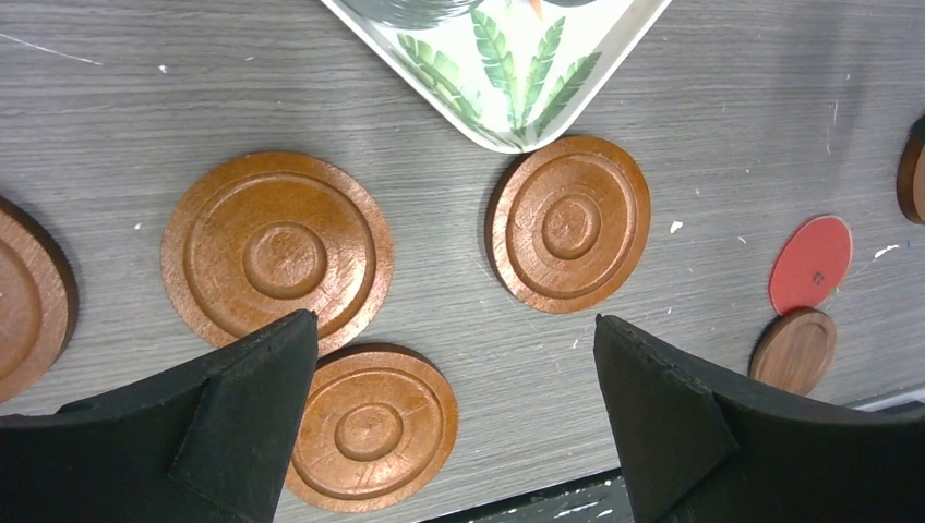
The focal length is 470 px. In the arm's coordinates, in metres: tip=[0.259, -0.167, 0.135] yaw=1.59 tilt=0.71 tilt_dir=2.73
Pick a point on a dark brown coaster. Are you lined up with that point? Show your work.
Dark brown coaster: at (380, 420)
Spot straight below the gripper: (387, 252)
Offset right in the image ≈ -0.007 m
Offset up in the image ≈ -0.104 m
Image right, in the arm's axes = (cos(yaw), sin(yaw)) = (cos(1.59), sin(1.59)) = (-0.019, 1.000)
Image up, in the arm's axes = (-sin(yaw), cos(yaw)) = (-1.000, -0.019)
Move = offset right × image right + offset up × image up = -0.007 × (-0.019, 1.000) + (-0.104) × (-1.000, -0.019) = (0.104, -0.005) m
Goal = tip + move = (0.259, -0.167) + (0.104, -0.005) = (0.363, -0.172) m
Length of the move = √(0.104² + (-0.005)²) = 0.104 m
Lined up (within 0.02 m)? 0.104 ≥ 0.02, so no
